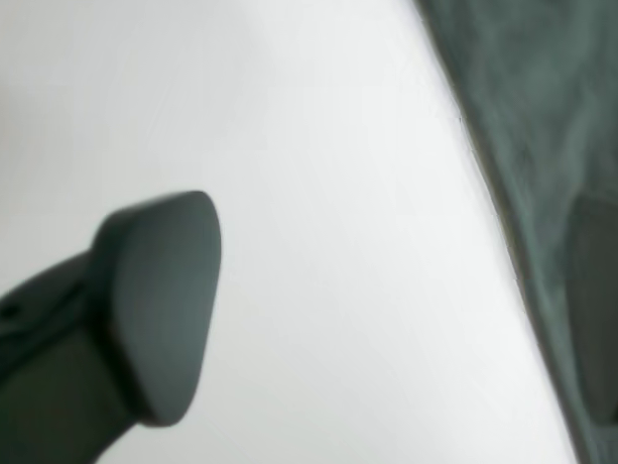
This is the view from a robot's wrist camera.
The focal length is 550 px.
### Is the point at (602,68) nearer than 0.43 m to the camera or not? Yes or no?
yes

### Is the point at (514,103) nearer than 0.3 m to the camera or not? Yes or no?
yes

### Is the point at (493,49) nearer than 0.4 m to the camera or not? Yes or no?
yes

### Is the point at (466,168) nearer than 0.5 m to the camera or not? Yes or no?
yes

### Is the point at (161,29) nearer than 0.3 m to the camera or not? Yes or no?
yes

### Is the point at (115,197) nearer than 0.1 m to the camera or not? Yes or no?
no

